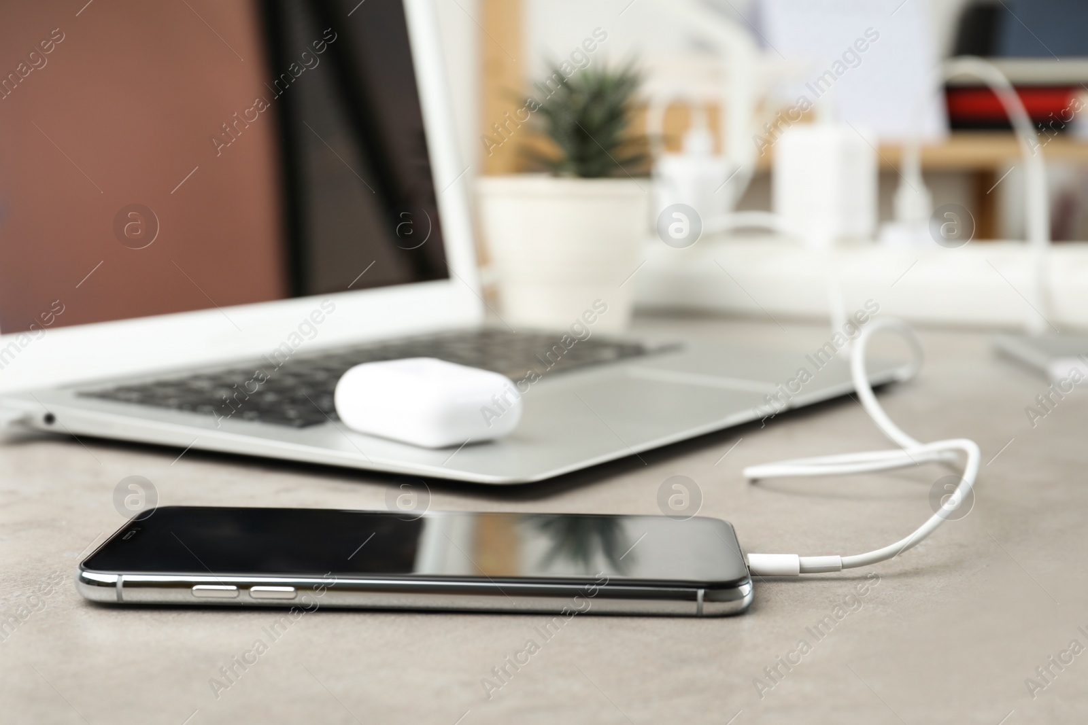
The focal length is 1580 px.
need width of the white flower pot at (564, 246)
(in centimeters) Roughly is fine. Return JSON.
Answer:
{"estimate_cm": 8}
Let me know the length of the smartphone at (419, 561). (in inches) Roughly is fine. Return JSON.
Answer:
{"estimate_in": 6}
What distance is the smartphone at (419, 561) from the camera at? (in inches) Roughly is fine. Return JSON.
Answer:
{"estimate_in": 13}
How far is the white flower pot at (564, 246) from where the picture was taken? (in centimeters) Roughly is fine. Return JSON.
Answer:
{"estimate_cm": 71}
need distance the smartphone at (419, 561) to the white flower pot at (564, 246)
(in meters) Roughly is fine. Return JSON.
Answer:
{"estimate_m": 0.39}
